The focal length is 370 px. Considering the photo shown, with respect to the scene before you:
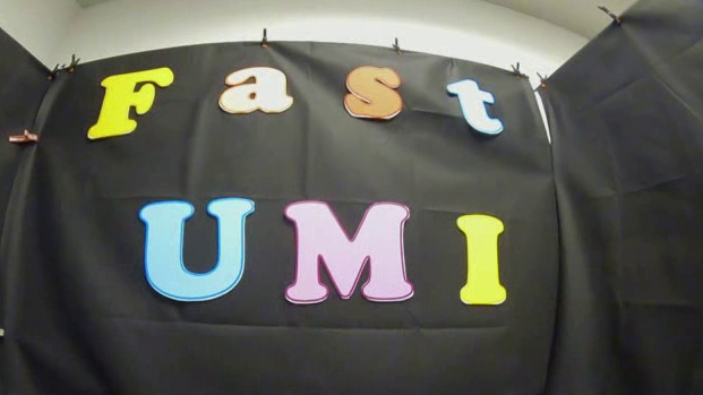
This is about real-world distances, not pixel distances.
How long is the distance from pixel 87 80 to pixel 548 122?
1.768 metres

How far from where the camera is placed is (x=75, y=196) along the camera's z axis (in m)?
0.863

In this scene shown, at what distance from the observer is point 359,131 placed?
3.854 ft

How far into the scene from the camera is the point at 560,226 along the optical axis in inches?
46.74

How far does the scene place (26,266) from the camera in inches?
28.88

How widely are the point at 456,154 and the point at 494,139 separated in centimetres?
19.5

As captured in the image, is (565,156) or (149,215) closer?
(149,215)

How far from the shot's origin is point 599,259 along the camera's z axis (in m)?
1.005

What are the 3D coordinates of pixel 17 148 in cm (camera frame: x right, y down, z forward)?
(-105.5, -28.5, 85.2)

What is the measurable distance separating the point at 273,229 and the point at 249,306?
9.40 inches

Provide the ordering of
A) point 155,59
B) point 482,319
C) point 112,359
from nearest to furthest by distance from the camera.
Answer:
point 112,359 < point 482,319 < point 155,59

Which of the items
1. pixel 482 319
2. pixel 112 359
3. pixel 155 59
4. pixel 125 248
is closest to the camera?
pixel 112 359

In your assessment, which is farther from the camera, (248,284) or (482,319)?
(482,319)

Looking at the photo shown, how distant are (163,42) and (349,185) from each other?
1005mm

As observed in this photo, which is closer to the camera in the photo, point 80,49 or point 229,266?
point 229,266

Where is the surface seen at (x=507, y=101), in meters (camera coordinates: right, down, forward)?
(0.631, -0.482, 1.388)

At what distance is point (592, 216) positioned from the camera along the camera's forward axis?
1.072 meters

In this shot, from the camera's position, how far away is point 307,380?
79.3 cm

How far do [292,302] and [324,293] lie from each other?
85 mm

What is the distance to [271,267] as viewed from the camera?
0.900 m

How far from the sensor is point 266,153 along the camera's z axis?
1.063 meters

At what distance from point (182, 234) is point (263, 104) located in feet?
1.794

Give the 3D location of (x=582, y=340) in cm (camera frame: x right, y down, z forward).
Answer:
(77.5, 46.1, 95.9)
